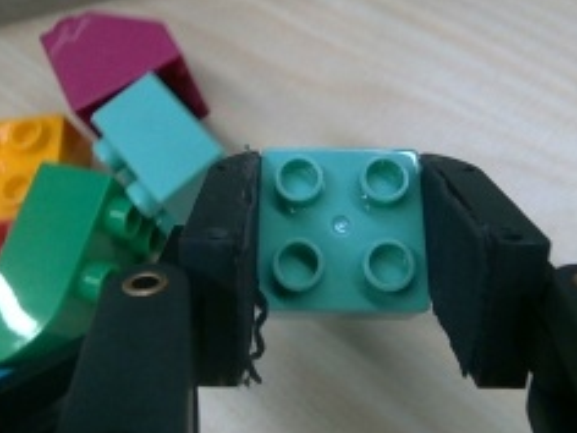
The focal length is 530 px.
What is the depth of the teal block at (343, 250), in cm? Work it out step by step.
Real span ≈ 3.1 cm
Edge pixels: (343, 150), (343, 311)
Span in pixels = 311 − 150 = 161 px
Depth = focal length × real span ÷ span in pixels = 530 × 3.1 ÷ 161 = 10.2 cm
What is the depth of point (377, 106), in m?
0.161
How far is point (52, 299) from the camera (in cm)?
11.4
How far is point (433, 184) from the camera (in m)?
0.092
